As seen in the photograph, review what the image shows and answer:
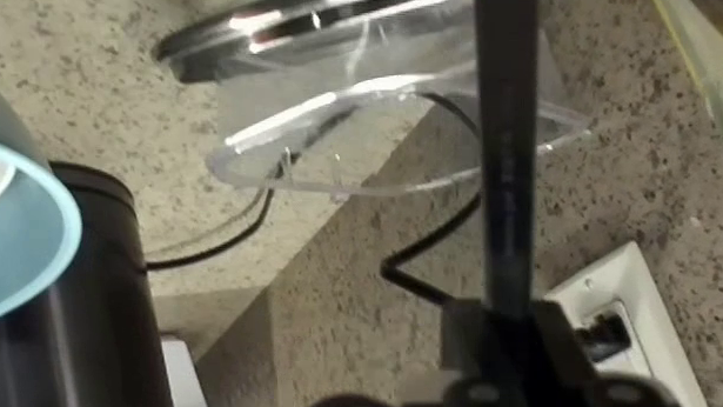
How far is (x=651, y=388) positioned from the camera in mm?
129

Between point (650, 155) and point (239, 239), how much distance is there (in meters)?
0.30

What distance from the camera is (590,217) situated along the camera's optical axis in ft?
1.48

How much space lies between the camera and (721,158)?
1.272 feet

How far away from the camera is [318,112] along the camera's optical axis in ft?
1.06

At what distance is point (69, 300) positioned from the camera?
0.47 metres

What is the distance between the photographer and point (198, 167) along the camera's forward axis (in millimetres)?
540

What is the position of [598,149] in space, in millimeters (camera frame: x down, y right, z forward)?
(-27, 121, 446)

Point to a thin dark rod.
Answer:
[506, 87]

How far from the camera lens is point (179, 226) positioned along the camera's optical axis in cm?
61.0

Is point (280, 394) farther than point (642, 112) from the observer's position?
Yes

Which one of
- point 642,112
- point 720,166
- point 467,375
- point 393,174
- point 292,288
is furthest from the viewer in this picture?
point 292,288

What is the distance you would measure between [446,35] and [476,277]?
240 mm

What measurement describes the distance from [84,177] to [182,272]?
8.25 inches

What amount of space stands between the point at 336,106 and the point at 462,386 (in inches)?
7.96

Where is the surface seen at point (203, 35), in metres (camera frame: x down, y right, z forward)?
(-0.056, -0.053, 0.294)

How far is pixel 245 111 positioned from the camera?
337mm

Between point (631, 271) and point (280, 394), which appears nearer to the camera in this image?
point (631, 271)
